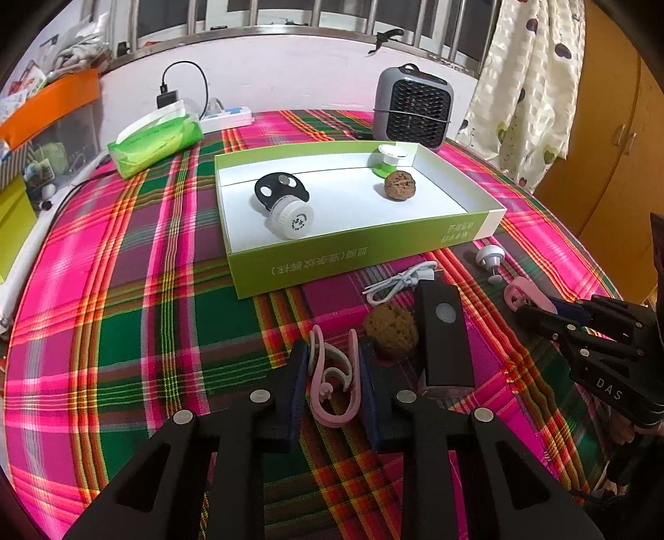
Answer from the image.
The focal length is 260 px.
<question>Find the depth of pixel (x=230, y=289). In millimeters, please. Tell me briefly.</question>
<answer>Pixel (x=230, y=289) sits about 149mm away.</answer>
<question>Pixel (x=192, y=198): less than 300mm from camera?</question>
<answer>yep</answer>
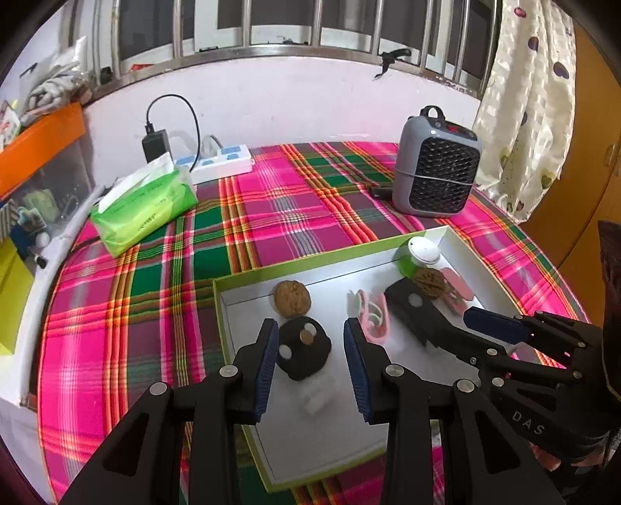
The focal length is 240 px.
<question>Find the depth of pixel (x=367, y=90). In millimeters, please. Tell me briefly.</question>
<answer>Pixel (x=367, y=90) sits about 421mm away.</answer>
<question>Pixel (x=384, y=275): less than 400mm from camera?</question>
<answer>yep</answer>
